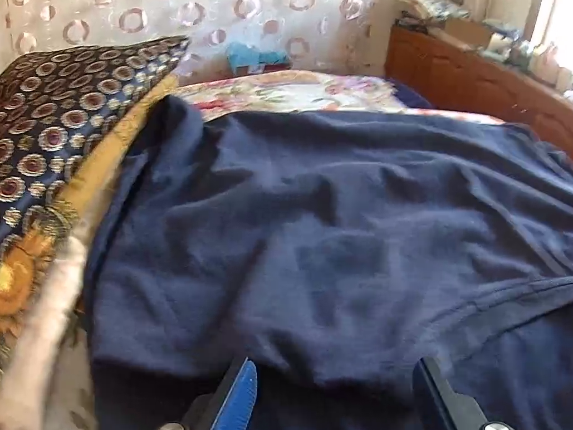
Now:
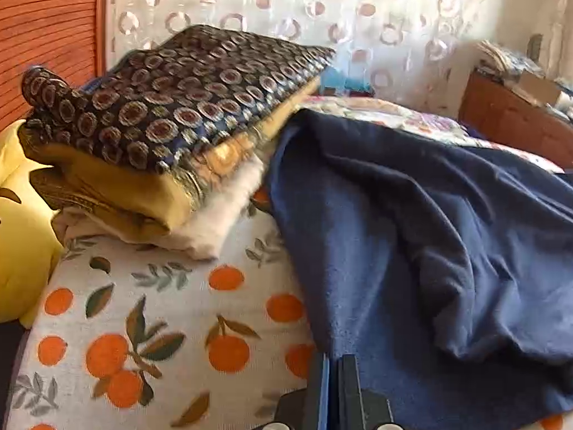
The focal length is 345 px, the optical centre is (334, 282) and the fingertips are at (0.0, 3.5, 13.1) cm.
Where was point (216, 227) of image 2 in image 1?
[23, 397]
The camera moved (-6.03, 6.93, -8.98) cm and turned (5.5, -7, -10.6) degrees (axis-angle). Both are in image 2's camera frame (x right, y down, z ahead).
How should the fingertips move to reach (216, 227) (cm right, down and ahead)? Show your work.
In image 1: (23, 397)
Lens distortion: too large to triangulate
Depth by eye ≈ 20.2 cm
Right of the camera ≈ -7.3 cm
Down from the camera ≈ -3.4 cm
From the fingertips = (right, down, depth) - fingertips = (-7.3, -3.4, 20.2) - (0.0, 3.5, 13.1) = (-7.3, -6.9, 7.1) cm
If I closed now, would that point be between the fingertips? no
